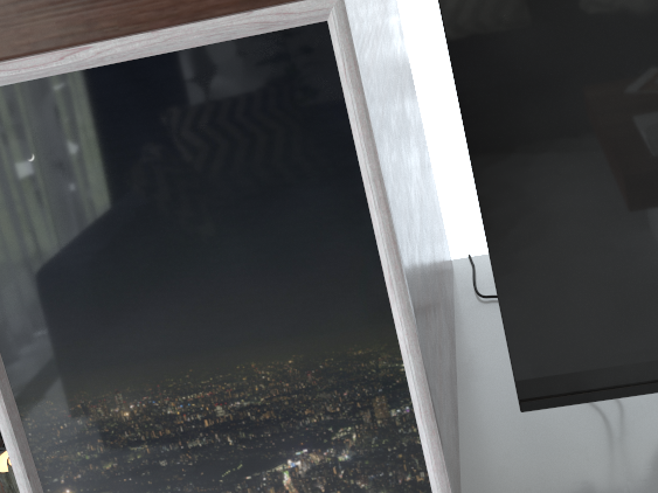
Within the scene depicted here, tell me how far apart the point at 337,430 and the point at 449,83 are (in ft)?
5.06

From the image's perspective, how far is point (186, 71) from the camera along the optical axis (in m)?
1.08

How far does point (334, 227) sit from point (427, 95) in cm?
157

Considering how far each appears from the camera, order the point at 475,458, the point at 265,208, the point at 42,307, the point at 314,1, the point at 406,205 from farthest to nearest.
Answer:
the point at 475,458, the point at 406,205, the point at 42,307, the point at 265,208, the point at 314,1

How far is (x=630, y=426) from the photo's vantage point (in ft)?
4.76

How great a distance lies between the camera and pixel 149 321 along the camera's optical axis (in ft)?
3.90

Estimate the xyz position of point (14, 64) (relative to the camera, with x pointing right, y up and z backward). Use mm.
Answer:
(-333, 191, -1083)

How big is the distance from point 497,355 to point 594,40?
0.66 m

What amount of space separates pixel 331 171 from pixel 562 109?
12.2 inches

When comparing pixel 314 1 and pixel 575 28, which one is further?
pixel 575 28

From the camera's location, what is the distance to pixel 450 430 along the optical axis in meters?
1.42

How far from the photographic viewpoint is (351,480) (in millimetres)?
1237

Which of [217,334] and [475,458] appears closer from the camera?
[217,334]

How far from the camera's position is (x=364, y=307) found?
1154 mm

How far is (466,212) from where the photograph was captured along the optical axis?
8.98ft

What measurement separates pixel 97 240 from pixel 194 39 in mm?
259

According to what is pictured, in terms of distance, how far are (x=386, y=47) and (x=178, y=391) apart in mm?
571

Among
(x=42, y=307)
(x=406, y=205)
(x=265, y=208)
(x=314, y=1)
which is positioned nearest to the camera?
(x=314, y=1)

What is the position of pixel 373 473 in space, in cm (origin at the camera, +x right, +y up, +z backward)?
(5, -26, -123)

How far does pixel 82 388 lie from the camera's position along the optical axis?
4.04ft

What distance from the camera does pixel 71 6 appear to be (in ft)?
3.50

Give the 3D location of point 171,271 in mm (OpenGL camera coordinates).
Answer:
(-175, -26, -1165)

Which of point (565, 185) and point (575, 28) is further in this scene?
point (565, 185)
